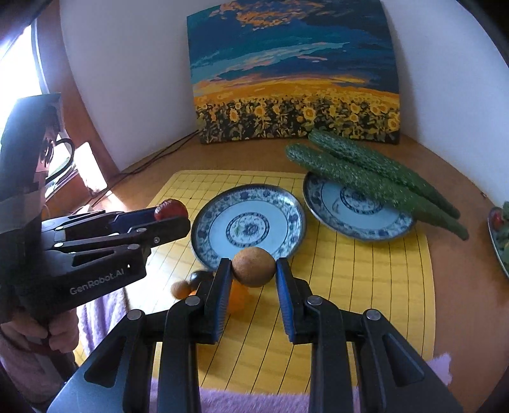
Carrying the blue patterned plate located at (361,218) to the brown fruit located at (253,264) means a horizontal move to the left in the frame.
With the red fruit located at (170,208) as the reference, the blue patterned plate located at (361,218) lies to the right in the picture.
toward the blue patterned plate located at (361,218), the camera-relative depth direction for the red fruit located at (170,208): farther
